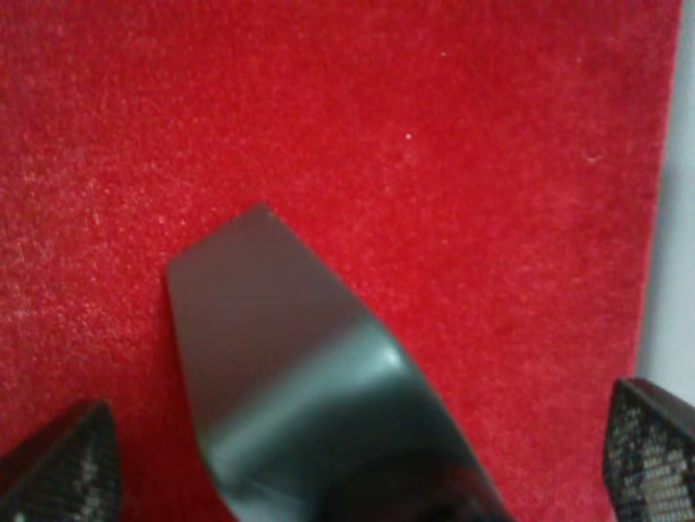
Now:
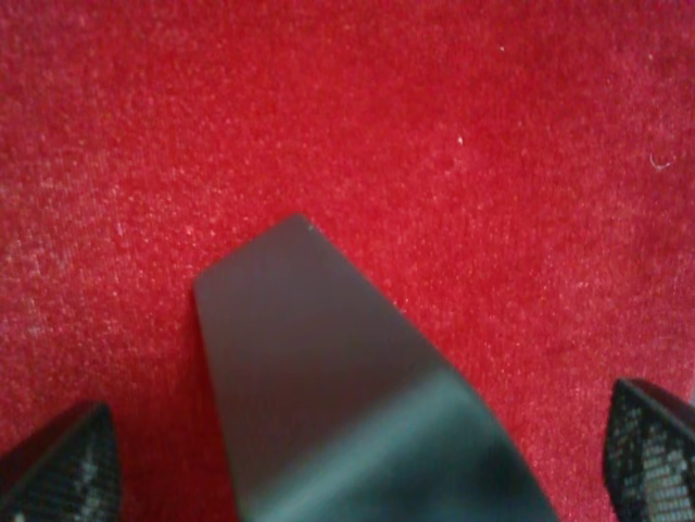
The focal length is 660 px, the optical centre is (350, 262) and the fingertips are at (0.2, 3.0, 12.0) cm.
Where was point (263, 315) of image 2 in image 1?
[228, 289]
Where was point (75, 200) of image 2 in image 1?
[55, 193]
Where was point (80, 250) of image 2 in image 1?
[61, 239]
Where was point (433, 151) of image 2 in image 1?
[384, 146]
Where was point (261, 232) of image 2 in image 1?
[227, 221]
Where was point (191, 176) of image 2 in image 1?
[162, 170]
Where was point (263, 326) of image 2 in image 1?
[228, 297]
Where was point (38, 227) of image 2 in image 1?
[22, 218]
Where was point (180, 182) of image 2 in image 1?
[152, 175]
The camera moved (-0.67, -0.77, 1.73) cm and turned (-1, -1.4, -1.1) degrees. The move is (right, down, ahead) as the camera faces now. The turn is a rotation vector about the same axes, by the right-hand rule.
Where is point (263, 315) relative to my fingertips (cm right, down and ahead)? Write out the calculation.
In image 1: (228, 289)
Lens distortion: small
Without the rotation = (228, 289) rotated by (1, 1.4, 1.1) degrees = (244, 275)
Disparity in y = 275 - 315 = -40 px
Pixels from centre = 275 - 262 = 13 px
Depth = (focal length * move down - pixels from centre * move ahead) / disparity = (660 * (-0.77) - 13 * 1.73) / (-40) = (-508.2 - 22.49) / (-40) = -530.69 / (-40) = 13.3 cm
Right of the camera = (x - centre x) * depth / focal length = (263 - 350) * 13.3 / 660 = -1.8 cm
Down from the camera = (y - centre y) * depth / focal length = (315 - 262) * 13.3 / 660 = 1.1 cm
From the fingertips = (right, down, depth) - fingertips = (-1.8, 1.1, 13.3) - (0.2, 3.0, 12.0) = (-2.0, -1.9, 1.3) cm
Would the fingertips close on that exact spot? no
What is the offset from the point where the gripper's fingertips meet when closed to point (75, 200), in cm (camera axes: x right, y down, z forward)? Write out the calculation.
In image 1: (55, 193)
Lens distortion: small
Without the rotation = (55, 193) rotated by (1, 1.4, 1.1) degrees = (75, 177)
Disparity in y = 177 - 200 = -23 px
Pixels from centre = 177 - 262 = -85 px
Depth = (focal length * move down - pixels from centre * move ahead) / disparity = (660 * (-0.77) - (-85) * 1.73) / (-23) = (-508.2 - (-147.05)) / (-23) = -361.15 / (-23) = 15.7 cm
Right of the camera = (x - centre x) * depth / focal length = (75 - 350) * 15.7 / 660 = -6.5 cm
Down from the camera = (y - centre y) * depth / focal length = (200 - 262) * 15.7 / 660 = -1.5 cm
From the fingertips = (right, down, depth) - fingertips = (-6.5, -1.5, 15.7) - (0.2, 3.0, 12.0) = (-6.7, -4.5, 3.7) cm
Would the fingertips close on that exact spot? no
